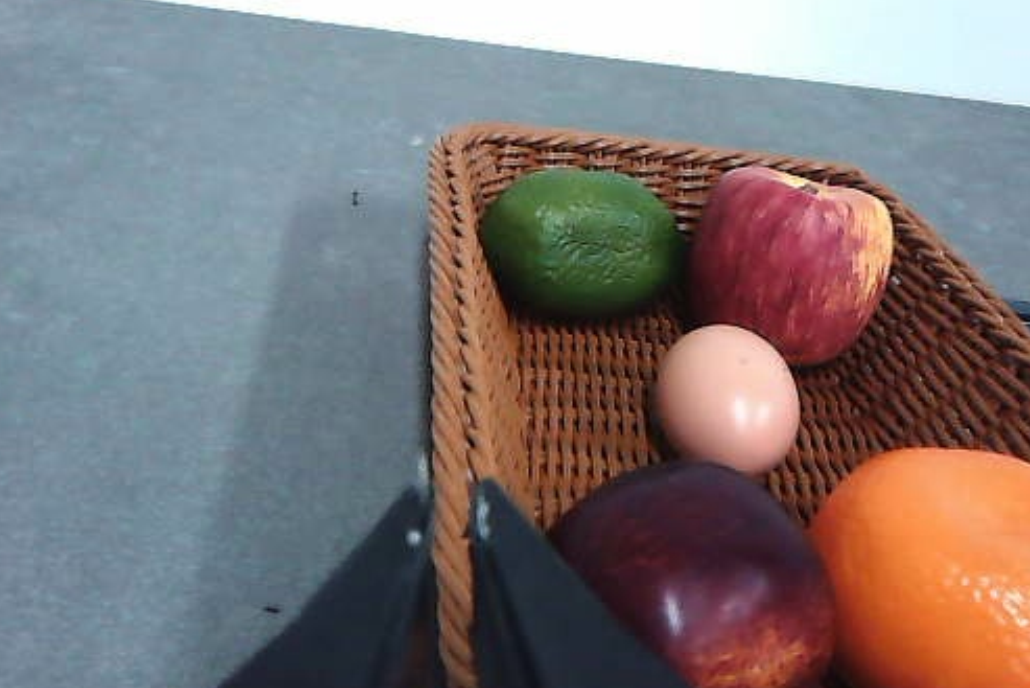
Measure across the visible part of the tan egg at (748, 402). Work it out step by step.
Real size: about 4.4 cm
Edge pixels: (657, 380), (801, 416)
Size in pixels = sqrt((801 - 657)^2 + (416 - 380)^2) = 148 px
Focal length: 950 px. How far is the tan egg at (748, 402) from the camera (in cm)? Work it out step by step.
Depth = focal length * real size / size in pixels = 950 * 4.4 / 148 = 28.2 cm
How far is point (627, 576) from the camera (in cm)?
19.6
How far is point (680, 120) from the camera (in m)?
0.62
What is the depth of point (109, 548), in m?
0.26
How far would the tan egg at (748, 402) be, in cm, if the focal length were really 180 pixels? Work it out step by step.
Depth = focal length * real size / size in pixels = 180 * 4.4 / 148 = 5.4 cm
